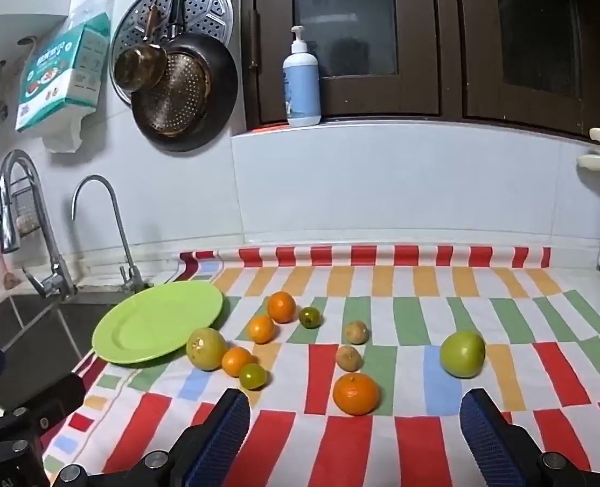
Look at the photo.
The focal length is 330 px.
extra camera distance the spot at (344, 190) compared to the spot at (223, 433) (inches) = 19.0
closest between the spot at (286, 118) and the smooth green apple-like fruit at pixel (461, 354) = smooth green apple-like fruit at pixel (461, 354)
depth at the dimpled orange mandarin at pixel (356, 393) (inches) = 10.5
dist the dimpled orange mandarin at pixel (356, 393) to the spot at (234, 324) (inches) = 9.3
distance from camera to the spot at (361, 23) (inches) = 20.6
